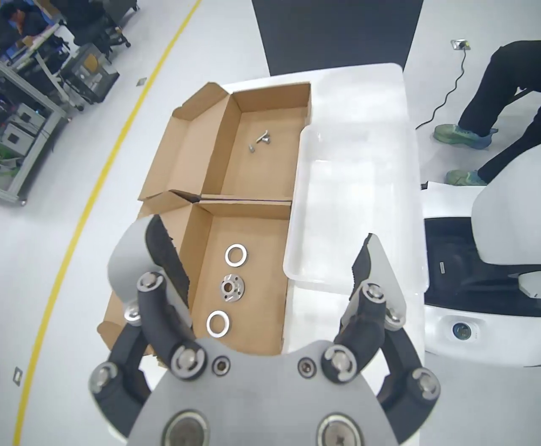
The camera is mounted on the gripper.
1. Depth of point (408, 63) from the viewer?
1350 mm, roughly.
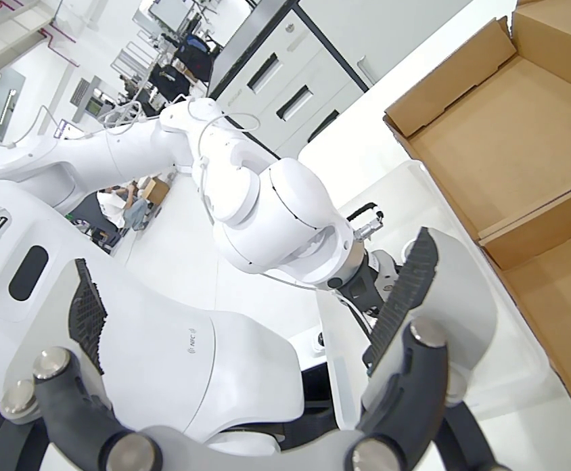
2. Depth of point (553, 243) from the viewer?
365 mm, roughly.
